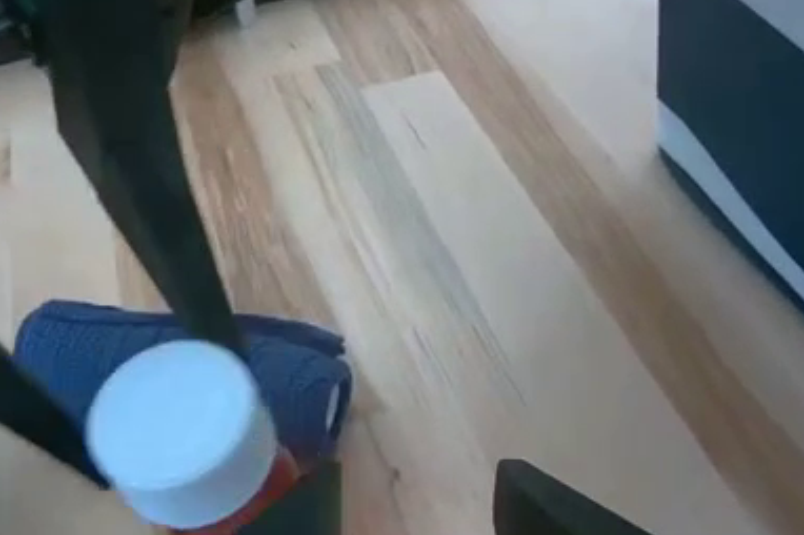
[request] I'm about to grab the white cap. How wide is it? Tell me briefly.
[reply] It's about 0.029 m across.
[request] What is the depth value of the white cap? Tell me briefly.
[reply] About 0.118 m.
